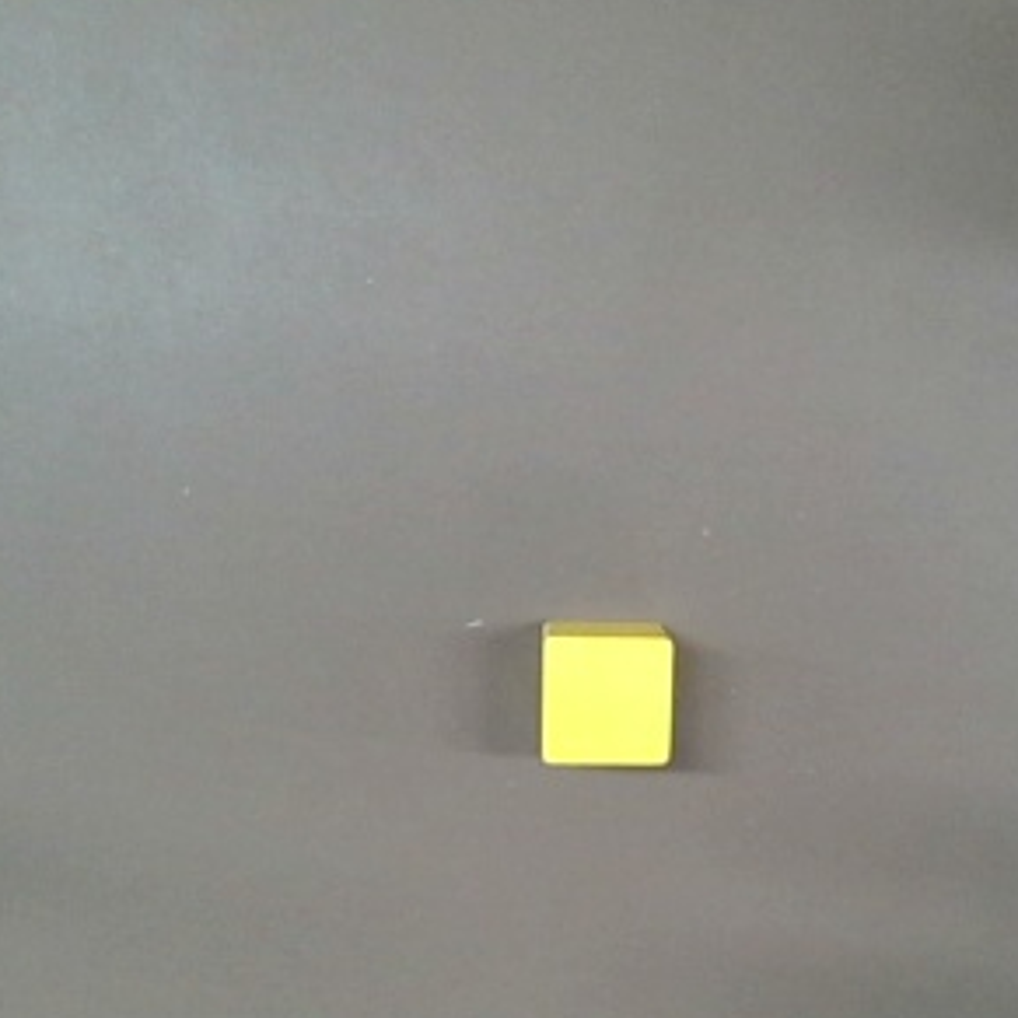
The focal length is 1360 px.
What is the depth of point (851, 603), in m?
0.56
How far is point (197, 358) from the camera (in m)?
0.55
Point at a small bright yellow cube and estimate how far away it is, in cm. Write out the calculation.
Position in the image: (610, 673)
Endpoints: (608, 624), (608, 764)
Apparent span = 764 - 624 = 140 px
Real span ~ 5.4 cm
Depth = focal length * real span / apparent span = 1360 * 5.4 / 140 = 52.5 cm
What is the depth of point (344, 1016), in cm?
58.3
